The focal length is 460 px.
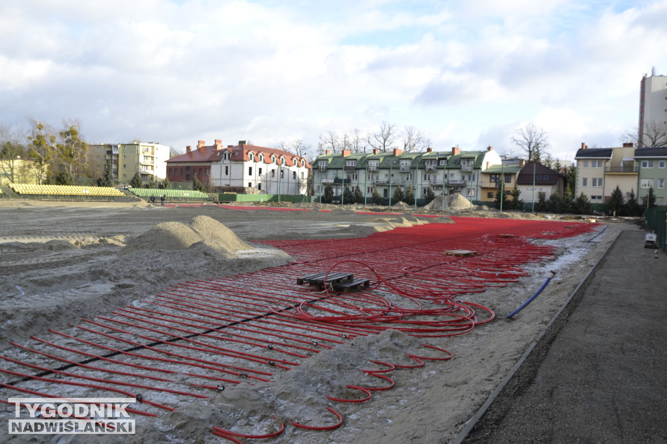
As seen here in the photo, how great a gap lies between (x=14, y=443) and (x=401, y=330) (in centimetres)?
512

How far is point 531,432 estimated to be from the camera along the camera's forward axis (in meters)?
3.76

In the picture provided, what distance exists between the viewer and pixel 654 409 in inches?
167

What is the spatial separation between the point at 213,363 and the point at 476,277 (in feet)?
27.1

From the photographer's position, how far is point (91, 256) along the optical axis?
1307 centimetres

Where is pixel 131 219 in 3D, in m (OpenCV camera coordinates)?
(-13.33, -0.19, 30.39)

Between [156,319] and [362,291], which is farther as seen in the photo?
[362,291]

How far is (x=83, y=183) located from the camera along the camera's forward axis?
64938 mm

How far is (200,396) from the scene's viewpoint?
4785 millimetres

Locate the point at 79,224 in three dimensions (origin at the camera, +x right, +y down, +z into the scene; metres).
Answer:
(-14.40, 0.13, 26.03)

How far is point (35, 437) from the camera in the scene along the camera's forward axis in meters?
3.99

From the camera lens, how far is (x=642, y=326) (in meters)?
7.04

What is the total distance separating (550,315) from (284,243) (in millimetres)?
11985

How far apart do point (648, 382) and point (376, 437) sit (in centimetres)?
310

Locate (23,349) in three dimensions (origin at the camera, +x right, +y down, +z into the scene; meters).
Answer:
(-4.07, 1.68, 6.02)

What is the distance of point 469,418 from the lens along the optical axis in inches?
158

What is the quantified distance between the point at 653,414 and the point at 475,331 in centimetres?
338

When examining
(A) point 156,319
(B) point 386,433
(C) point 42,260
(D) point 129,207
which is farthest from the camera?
(D) point 129,207

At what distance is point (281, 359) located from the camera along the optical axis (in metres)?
5.96

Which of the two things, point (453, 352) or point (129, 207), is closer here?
point (453, 352)

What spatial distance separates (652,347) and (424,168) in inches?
2854

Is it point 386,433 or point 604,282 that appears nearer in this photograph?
point 386,433

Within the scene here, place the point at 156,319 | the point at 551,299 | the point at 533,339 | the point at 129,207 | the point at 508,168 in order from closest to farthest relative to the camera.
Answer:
1. the point at 533,339
2. the point at 156,319
3. the point at 551,299
4. the point at 129,207
5. the point at 508,168
